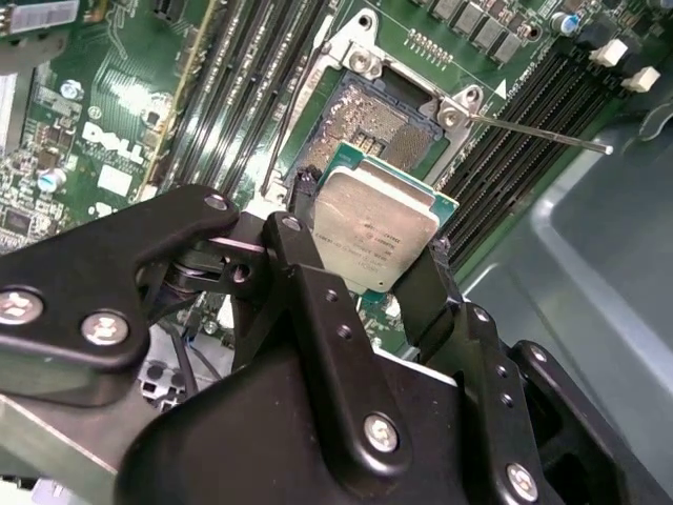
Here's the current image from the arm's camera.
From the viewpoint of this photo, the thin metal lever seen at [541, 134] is 14.1 centimeters away.
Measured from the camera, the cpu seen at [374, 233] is 14.7 centimeters away.
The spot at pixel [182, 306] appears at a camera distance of 10.5 centimeters.
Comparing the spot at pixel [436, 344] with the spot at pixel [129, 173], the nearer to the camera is the spot at pixel [436, 344].
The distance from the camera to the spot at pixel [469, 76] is 17.7 centimeters.
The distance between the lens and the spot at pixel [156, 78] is 17.2 centimeters.
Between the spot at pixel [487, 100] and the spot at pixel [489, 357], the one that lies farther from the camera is the spot at pixel [487, 100].
